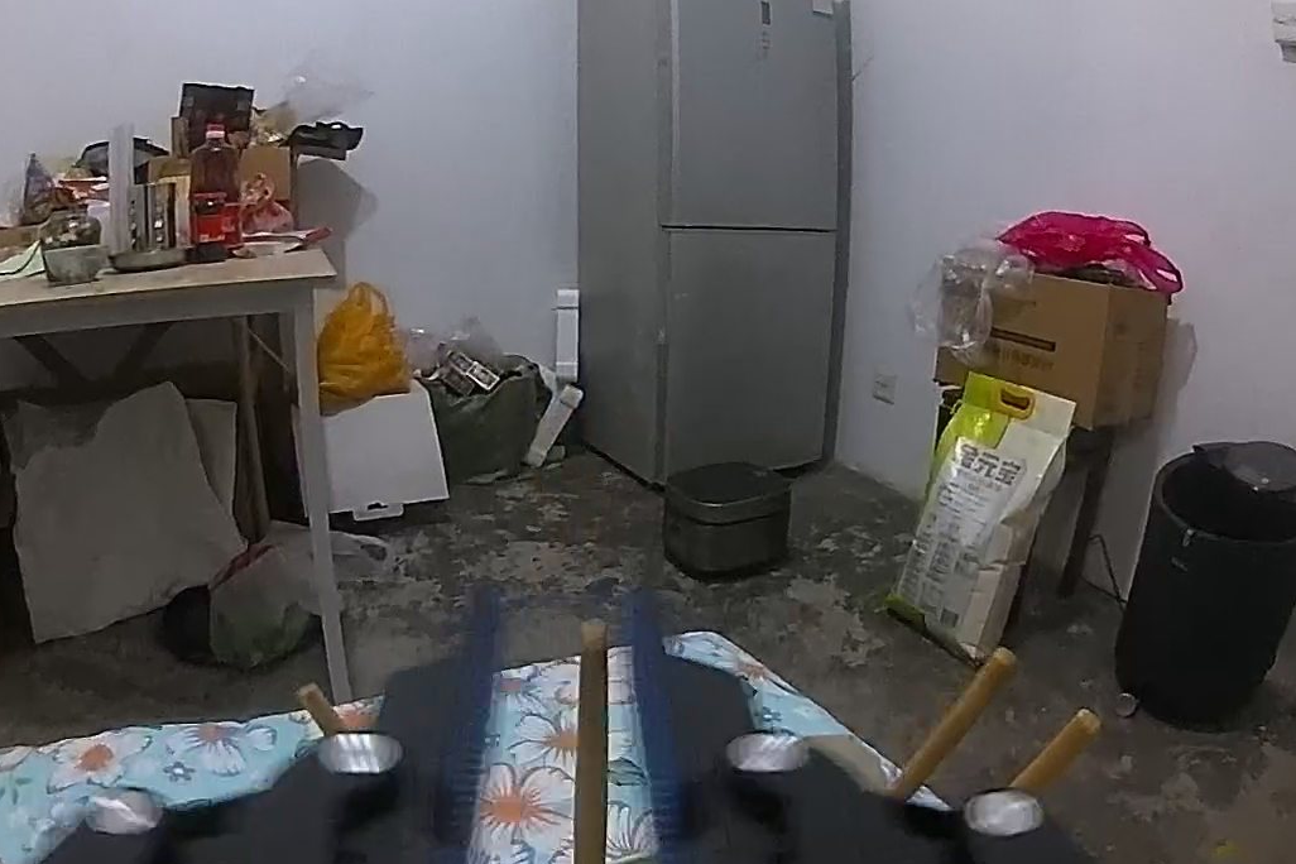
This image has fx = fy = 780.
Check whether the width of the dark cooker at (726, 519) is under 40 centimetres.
yes
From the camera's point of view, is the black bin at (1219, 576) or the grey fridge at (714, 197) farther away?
the grey fridge
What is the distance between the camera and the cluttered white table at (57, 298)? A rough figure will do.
93 centimetres
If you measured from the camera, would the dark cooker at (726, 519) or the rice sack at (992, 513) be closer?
the rice sack
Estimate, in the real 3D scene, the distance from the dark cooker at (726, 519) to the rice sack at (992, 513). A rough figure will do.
58 centimetres
